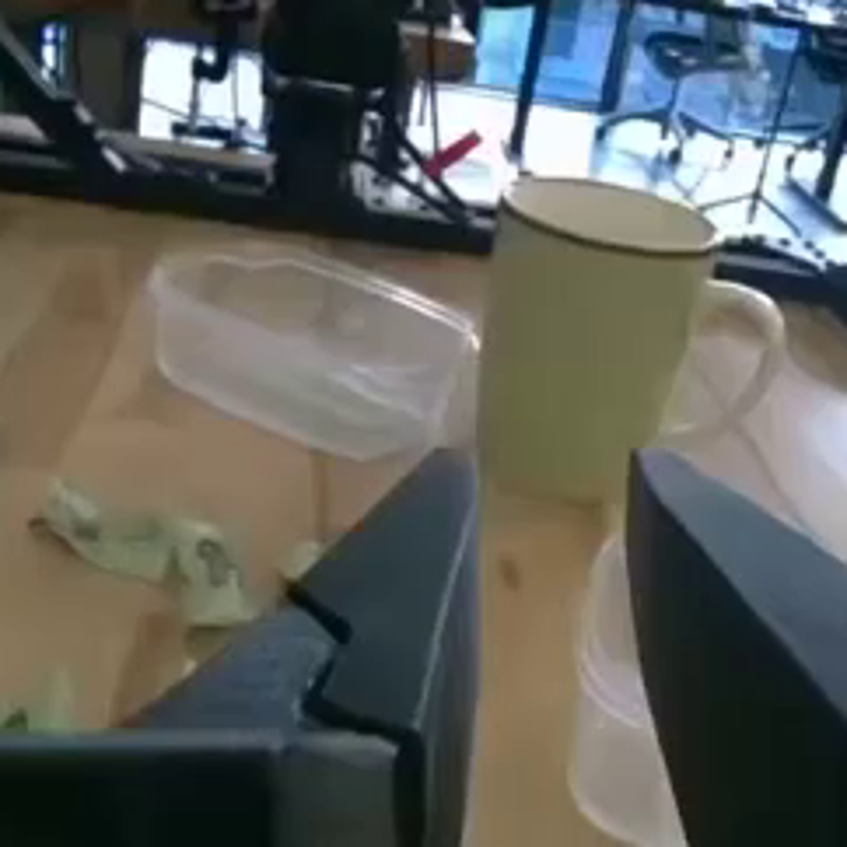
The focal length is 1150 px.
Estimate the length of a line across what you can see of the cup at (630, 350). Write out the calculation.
Real size ≈ 12.9 cm
Opposite edges: (610, 497), (652, 199)
Size in pixels = √((652 − 610)² + (497 − 199)²) = 301 px
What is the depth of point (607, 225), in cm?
48.0
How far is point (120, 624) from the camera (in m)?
0.357
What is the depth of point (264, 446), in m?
0.478
